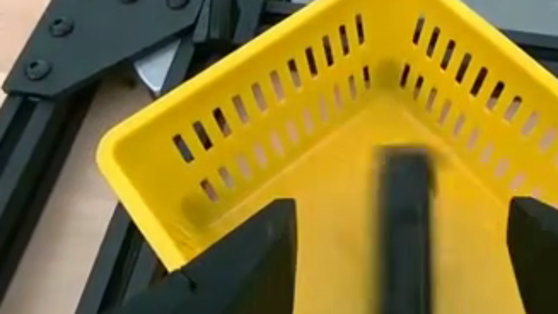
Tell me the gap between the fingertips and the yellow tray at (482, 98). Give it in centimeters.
8.2 centimeters
